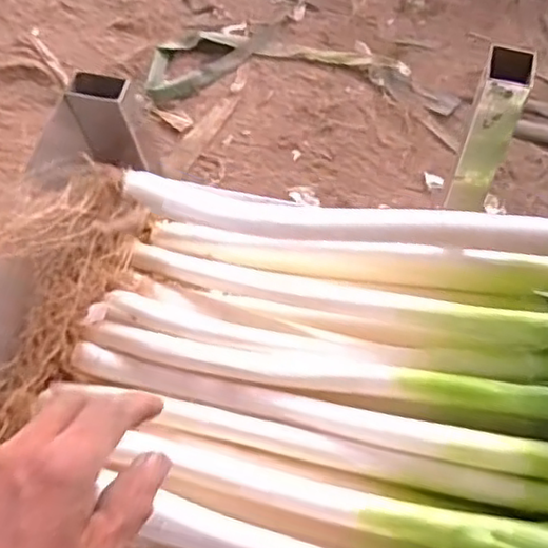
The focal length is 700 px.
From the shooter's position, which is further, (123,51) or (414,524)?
(123,51)

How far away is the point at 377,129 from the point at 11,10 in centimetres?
48.6

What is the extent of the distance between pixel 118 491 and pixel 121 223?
16.7cm

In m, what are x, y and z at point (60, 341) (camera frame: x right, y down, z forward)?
(-0.137, 0.043, 0.471)

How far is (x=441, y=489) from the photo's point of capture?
0.44 metres

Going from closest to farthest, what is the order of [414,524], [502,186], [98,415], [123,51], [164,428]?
[98,415], [414,524], [164,428], [502,186], [123,51]

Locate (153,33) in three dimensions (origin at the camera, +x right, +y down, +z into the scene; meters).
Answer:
(-0.152, -0.306, 0.892)

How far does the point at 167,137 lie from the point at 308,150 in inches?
6.40

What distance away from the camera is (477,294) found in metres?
0.51

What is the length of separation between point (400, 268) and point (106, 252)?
0.690ft

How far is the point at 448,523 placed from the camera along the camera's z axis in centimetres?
42.0

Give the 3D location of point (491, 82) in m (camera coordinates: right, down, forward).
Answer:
(0.114, -0.100, 0.356)

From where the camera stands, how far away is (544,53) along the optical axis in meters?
0.85

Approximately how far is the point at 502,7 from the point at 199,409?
2.250 feet

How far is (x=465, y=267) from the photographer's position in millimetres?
498

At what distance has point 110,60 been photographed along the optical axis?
0.87m

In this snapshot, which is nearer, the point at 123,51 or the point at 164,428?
the point at 164,428

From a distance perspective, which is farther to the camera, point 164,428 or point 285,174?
point 285,174

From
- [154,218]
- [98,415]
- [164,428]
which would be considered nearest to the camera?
[98,415]

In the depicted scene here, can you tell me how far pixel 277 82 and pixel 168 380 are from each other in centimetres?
47.9

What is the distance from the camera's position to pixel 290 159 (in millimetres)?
810

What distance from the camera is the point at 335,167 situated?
80.7cm

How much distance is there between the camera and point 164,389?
485mm
